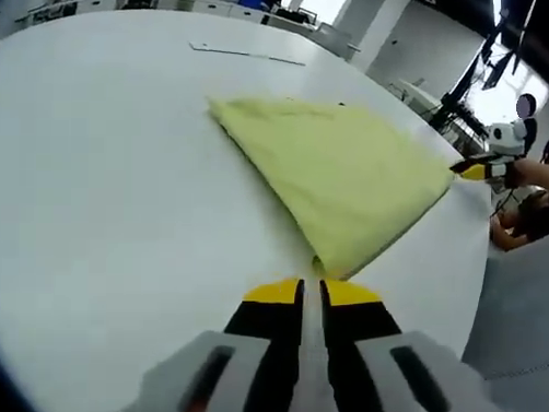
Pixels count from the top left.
(1) camera to point (389,292) distance pls
Solution: around 15.1 centimetres
(2) In the actual world, point (223,148) is how far from point (389,292)?
Solution: around 18.0 centimetres
(3) Checking: how far is point (223,148) from my camera right now?
Solution: around 19.3 centimetres
(4) Depth estimate for point (482,211), please.
Solution: around 33.9 centimetres
(5) Need depth of point (462,87) from the camera.
Solution: around 65.2 centimetres
(6) In the actual world, point (395,14) is how far from point (462,87)?
Solution: around 388.8 centimetres
